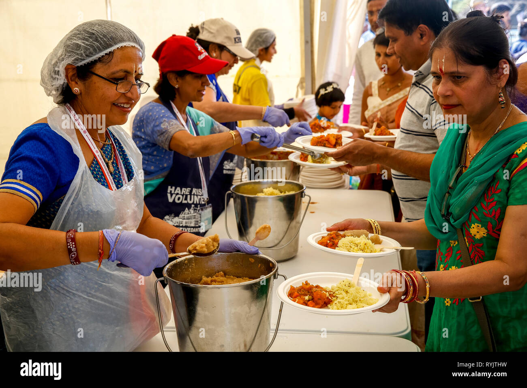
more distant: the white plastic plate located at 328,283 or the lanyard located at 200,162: The lanyard
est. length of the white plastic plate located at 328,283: 0.26 metres
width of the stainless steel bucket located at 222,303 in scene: 0.25 metres
